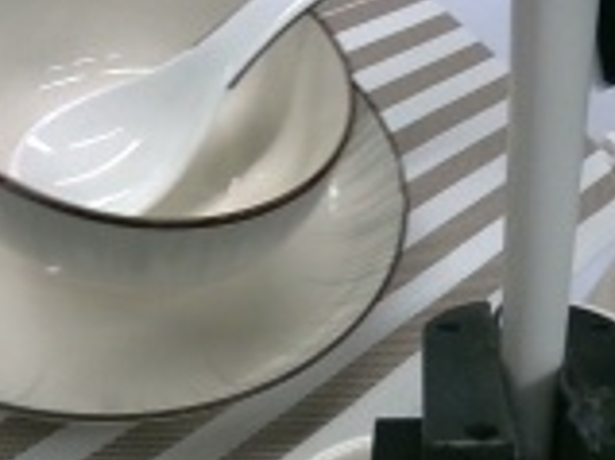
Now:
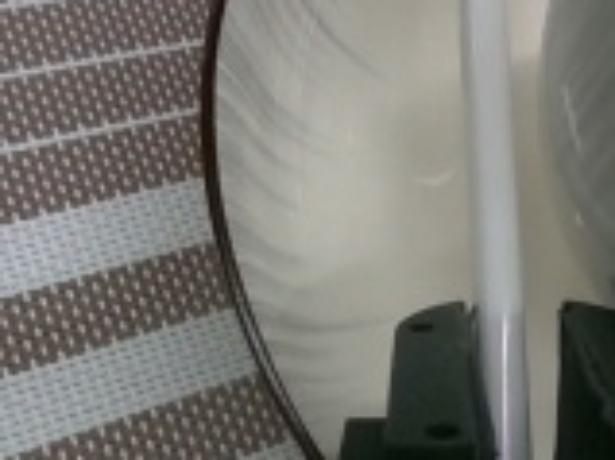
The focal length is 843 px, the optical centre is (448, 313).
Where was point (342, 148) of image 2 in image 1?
out of view
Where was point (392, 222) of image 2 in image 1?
out of view
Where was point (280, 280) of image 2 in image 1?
out of view
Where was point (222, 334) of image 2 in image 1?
out of view
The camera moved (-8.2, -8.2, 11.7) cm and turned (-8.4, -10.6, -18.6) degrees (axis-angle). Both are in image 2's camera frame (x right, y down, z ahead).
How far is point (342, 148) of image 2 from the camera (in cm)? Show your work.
In image 1: out of view, so can't triangulate
Depth by eye: about 13.6 cm
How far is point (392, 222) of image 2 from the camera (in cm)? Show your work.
In image 1: out of view, so can't triangulate
Depth by eye: about 13.7 cm
